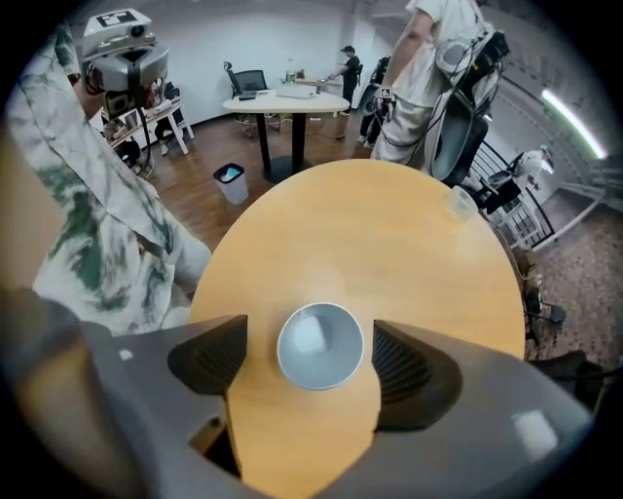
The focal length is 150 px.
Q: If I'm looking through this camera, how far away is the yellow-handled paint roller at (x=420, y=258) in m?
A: not in view
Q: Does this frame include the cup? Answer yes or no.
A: yes
